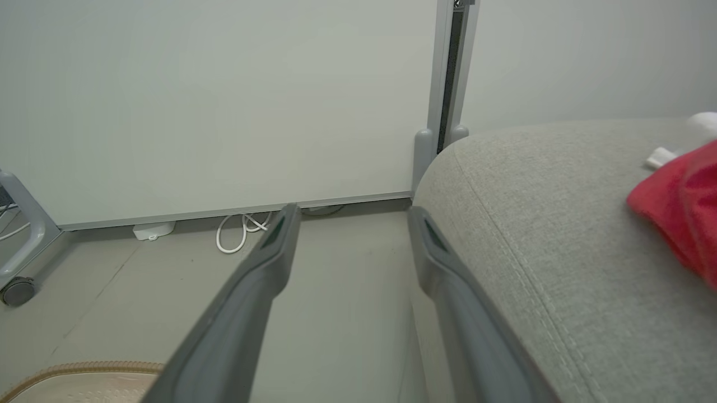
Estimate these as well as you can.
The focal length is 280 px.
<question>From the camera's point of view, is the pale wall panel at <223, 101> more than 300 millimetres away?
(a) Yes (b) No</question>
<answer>a</answer>
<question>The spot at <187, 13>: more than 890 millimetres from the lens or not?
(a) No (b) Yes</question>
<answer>a</answer>
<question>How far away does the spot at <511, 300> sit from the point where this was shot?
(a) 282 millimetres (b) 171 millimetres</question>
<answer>b</answer>
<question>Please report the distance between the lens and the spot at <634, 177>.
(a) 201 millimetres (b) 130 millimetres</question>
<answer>a</answer>
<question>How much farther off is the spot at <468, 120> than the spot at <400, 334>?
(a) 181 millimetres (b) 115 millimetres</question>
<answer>b</answer>
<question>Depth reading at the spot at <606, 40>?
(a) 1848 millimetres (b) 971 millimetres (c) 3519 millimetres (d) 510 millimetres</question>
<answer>d</answer>
